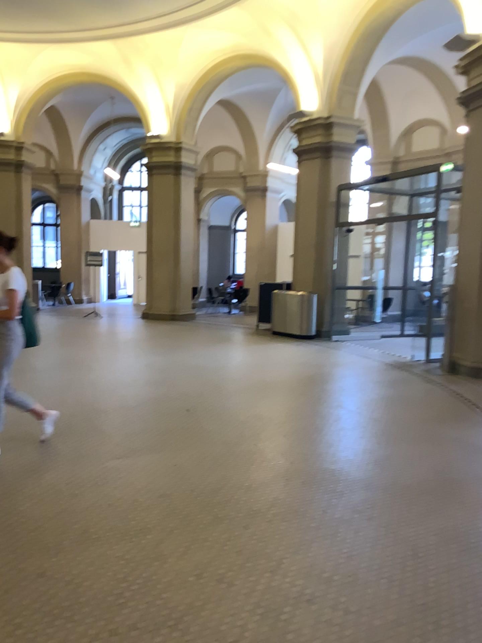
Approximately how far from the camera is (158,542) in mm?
2930

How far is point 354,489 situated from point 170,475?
131cm

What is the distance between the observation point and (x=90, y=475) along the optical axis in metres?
3.81

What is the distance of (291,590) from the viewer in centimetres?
254

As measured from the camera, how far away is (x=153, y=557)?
278 cm

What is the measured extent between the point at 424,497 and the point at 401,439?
1.16 meters

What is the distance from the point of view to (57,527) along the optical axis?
3061mm

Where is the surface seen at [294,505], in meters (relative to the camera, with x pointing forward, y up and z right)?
(3.43, -1.23, 0.35)

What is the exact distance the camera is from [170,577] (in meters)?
2.61

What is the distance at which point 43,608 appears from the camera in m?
2.36

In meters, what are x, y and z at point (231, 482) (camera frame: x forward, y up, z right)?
(3.75, -1.19, -0.06)

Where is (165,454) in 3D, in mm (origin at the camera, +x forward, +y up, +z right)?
(4227, -1117, -593)

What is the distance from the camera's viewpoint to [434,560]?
2848mm

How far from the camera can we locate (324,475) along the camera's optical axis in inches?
155
